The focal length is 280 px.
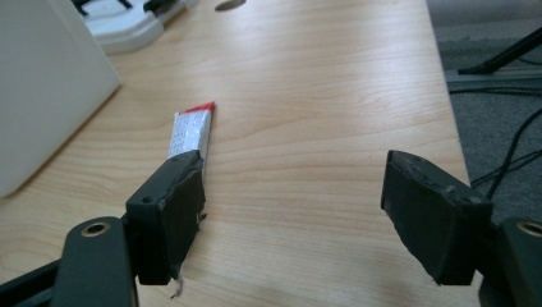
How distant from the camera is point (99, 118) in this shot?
25.9 centimetres

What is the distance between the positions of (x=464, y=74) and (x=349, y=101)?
1.257m

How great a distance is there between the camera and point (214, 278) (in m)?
0.128

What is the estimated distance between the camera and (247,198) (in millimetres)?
155

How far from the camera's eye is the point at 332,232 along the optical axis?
0.130 meters

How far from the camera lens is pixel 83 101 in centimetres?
25.1

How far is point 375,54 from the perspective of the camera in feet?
0.744

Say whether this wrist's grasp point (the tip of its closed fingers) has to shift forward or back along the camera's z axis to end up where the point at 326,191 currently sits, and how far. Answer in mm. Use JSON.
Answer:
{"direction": "forward", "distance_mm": 34}

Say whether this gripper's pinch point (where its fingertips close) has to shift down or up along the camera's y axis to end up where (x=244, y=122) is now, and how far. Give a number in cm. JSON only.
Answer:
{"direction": "up", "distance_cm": 2.9}

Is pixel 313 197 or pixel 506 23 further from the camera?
pixel 506 23

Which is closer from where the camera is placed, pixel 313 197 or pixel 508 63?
pixel 313 197

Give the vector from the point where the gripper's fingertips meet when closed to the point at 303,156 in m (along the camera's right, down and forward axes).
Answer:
(0.011, -0.004, 0.055)

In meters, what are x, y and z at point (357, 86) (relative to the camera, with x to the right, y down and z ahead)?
(0.063, -0.049, 0.203)

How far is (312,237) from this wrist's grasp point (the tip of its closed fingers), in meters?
0.039

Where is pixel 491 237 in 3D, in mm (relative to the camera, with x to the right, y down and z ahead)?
(52, 20, 64)

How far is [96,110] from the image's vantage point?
10.67 inches

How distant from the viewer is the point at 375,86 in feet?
0.651

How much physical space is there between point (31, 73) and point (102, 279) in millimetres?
234

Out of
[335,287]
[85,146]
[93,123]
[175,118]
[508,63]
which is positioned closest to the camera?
[335,287]

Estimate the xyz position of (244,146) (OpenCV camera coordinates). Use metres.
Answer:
(-0.017, -0.004, 0.185)

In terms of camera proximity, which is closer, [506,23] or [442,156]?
[442,156]

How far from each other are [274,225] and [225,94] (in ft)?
0.448

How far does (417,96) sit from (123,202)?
20.1cm

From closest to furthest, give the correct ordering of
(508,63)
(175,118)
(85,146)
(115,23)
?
(175,118) < (85,146) < (115,23) < (508,63)

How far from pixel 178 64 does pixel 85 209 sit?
0.598 feet

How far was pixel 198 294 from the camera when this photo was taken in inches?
4.89

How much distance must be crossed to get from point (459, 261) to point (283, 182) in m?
0.099
